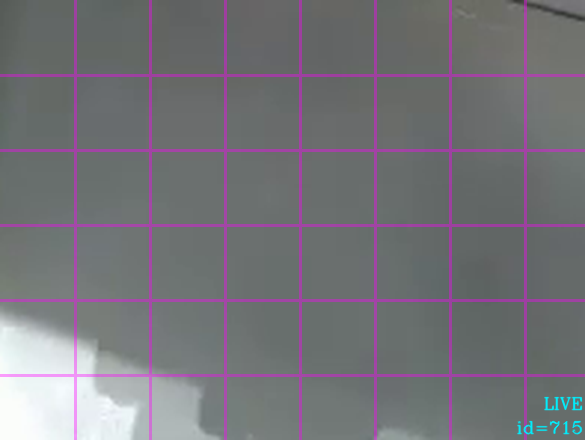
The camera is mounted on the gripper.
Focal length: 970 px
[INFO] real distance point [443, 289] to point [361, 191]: 4 centimeters
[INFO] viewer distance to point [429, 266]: 30 centimeters
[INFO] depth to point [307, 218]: 30 centimeters
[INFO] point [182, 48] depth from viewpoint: 32 centimeters
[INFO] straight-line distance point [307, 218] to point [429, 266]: 4 centimeters
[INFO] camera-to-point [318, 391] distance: 28 centimeters
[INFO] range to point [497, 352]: 29 centimeters
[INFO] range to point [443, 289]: 29 centimeters
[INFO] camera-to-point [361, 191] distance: 30 centimeters
